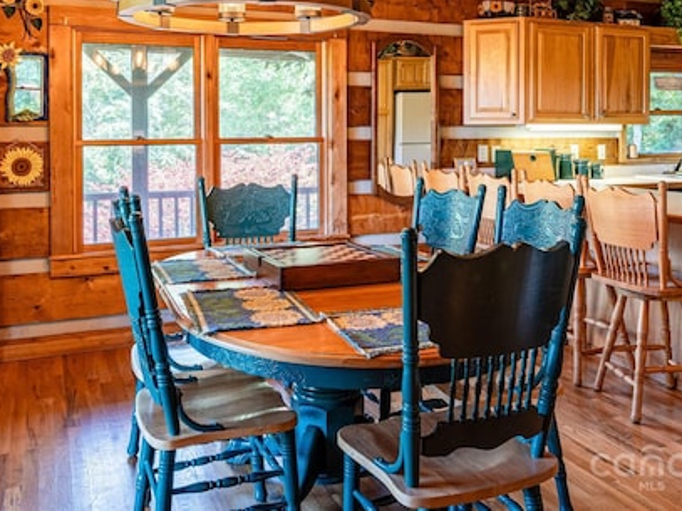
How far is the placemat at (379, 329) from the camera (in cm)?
197.7
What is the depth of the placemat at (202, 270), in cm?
278.1
